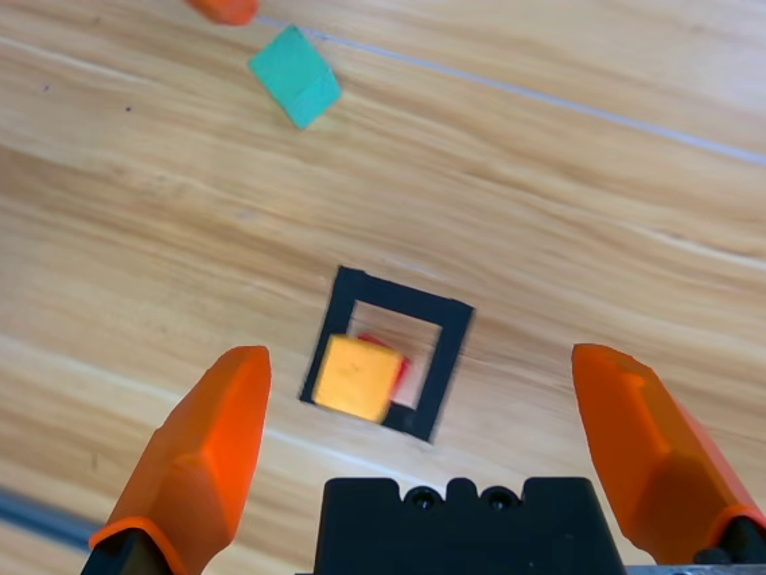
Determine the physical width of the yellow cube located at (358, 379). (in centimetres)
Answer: roughly 4.5 centimetres
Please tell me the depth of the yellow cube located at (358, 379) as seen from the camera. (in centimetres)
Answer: roughly 30.2 centimetres
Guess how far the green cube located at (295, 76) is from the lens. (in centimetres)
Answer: roughly 33.9 centimetres
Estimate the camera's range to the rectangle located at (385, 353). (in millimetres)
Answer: roughly 302 millimetres
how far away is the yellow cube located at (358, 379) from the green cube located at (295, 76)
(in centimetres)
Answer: roughly 20.1 centimetres
